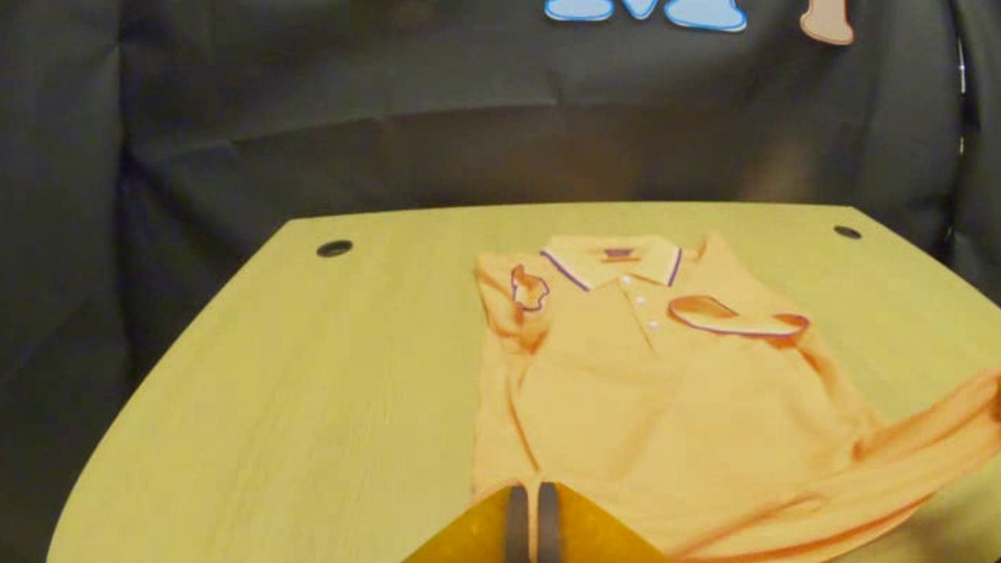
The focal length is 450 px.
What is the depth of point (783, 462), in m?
0.28
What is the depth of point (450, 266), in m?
0.59
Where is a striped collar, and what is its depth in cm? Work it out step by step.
Position in the image: (581, 255)
Endpoints: (552, 263), (679, 263)
Apparent span = 679 - 552 = 127 px
Real span ~ 16.8 cm
Depth = focal length * real span / apparent span = 450 * 16.8 / 127 = 59.5 cm
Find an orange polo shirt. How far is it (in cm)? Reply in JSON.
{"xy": [669, 399], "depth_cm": 35.0}
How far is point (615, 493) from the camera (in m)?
0.27
